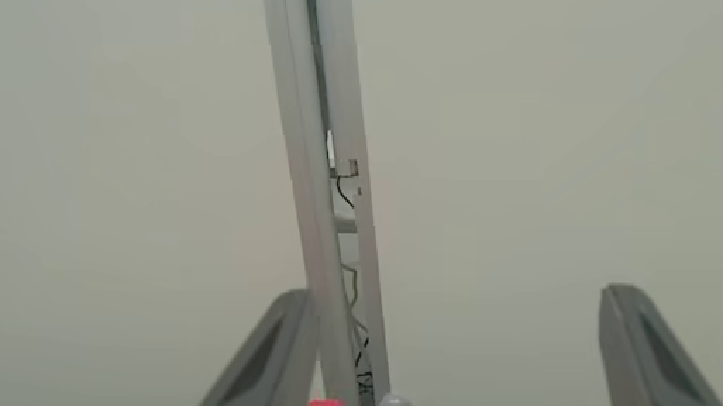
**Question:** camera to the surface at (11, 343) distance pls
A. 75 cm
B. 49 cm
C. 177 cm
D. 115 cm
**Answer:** A.

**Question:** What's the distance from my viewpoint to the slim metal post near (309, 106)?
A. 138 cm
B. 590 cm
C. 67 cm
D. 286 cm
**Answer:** C.

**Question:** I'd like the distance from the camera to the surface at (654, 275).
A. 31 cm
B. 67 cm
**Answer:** B.

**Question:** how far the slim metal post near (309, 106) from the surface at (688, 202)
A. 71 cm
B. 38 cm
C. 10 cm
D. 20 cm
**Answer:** B.

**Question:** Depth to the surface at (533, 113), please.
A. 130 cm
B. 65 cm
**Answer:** B.

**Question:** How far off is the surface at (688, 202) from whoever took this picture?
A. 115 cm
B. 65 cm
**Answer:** B.

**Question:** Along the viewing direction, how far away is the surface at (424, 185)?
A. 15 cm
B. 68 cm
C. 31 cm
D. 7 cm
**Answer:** B.

